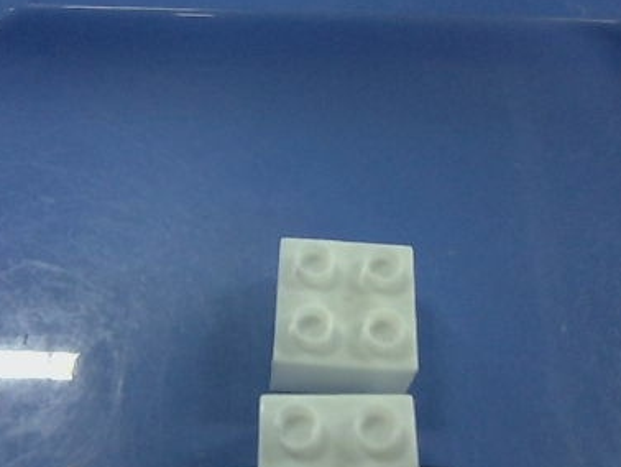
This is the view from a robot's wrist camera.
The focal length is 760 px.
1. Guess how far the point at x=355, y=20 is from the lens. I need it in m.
About 0.252 meters.
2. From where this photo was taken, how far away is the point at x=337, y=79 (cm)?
About 23.8 centimeters.
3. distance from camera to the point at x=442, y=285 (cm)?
About 20.3 centimeters.
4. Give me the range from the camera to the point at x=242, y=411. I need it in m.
About 0.180 meters.
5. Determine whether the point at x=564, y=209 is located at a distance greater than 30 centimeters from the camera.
No.
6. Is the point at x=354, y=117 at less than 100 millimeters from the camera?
No.
